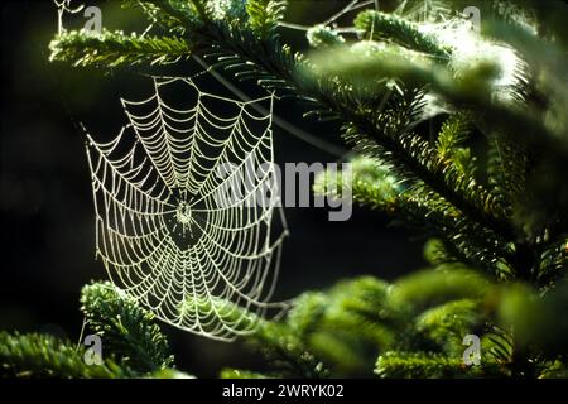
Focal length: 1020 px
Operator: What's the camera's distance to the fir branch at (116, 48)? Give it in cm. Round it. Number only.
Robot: 72
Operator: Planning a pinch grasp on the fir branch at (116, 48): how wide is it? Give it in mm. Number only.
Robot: 24
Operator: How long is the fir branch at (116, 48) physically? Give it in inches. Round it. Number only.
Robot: 4
